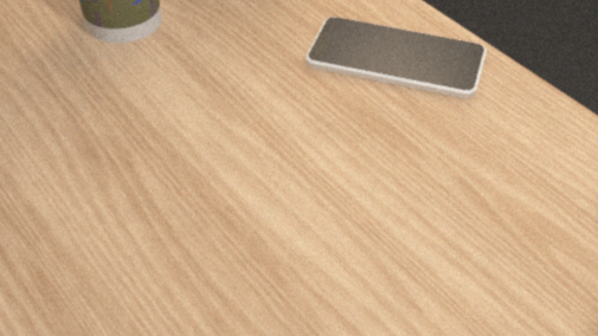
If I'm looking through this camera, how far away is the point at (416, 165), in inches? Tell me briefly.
That's 22.7 in.
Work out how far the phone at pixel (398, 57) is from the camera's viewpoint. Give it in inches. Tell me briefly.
The phone at pixel (398, 57) sits about 25.8 in away.
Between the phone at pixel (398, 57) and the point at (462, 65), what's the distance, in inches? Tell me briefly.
approx 2.2 in
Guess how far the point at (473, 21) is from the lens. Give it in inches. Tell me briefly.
Its depth is about 77.2 in.
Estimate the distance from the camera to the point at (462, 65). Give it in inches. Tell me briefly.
That's 25.5 in.
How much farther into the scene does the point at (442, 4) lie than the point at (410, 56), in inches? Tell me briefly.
53.6 in behind.
